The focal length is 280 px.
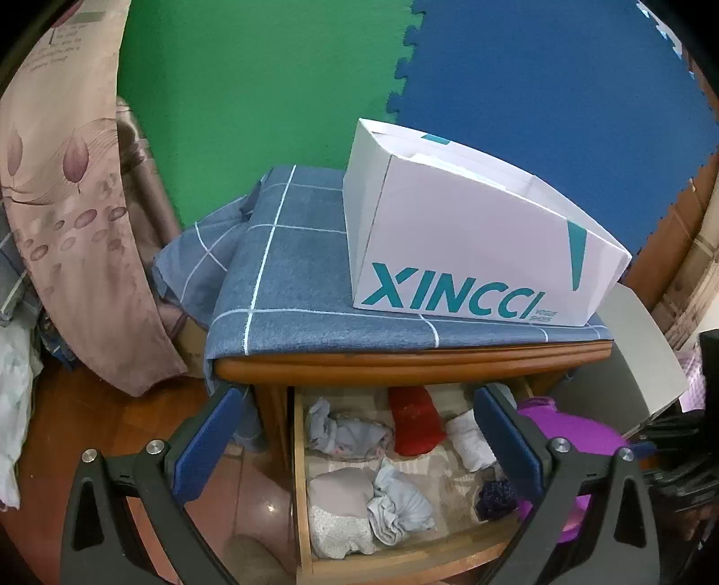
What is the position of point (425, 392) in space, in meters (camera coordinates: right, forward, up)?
(0.096, 0.372, -0.123)

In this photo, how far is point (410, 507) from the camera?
25.2 centimetres

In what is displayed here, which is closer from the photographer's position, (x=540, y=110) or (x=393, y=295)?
(x=393, y=295)

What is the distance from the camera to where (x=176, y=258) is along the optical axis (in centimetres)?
42.5

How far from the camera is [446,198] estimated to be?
14.7 cm

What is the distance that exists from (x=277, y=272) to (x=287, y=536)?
0.520m

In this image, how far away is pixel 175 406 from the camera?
541mm

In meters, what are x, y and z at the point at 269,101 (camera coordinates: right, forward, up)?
(-0.170, 0.405, 0.391)

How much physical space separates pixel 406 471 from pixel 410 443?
0.171 ft

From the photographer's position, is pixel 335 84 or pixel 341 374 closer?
pixel 341 374

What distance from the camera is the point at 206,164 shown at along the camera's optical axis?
1.526 feet

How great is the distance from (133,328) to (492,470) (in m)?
0.688

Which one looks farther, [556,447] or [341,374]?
[341,374]

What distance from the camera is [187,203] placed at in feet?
1.665

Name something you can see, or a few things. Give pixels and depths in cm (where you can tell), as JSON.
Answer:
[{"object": "white roll", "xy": [470, 439], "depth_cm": 33.1}, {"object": "floral curtain", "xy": [67, 189]}, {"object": "white XINCCI shoe box", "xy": [472, 251], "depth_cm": 17.6}, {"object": "blue checked cloth", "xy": [287, 288], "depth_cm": 20.7}, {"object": "red garment", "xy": [415, 420], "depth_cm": 33.3}, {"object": "drawer", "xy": [396, 560]}]

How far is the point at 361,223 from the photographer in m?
0.197

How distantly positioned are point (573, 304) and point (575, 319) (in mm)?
34

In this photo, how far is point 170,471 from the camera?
55mm
